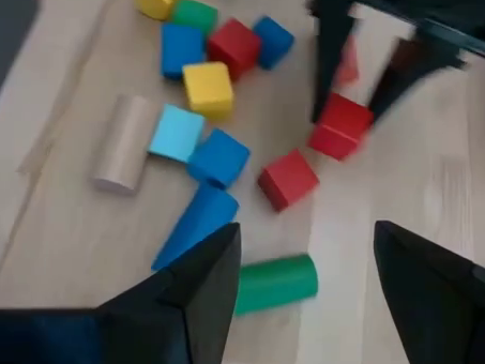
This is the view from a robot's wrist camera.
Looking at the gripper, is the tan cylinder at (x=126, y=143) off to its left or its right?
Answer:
left
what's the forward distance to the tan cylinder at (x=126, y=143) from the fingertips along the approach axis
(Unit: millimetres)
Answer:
116 mm
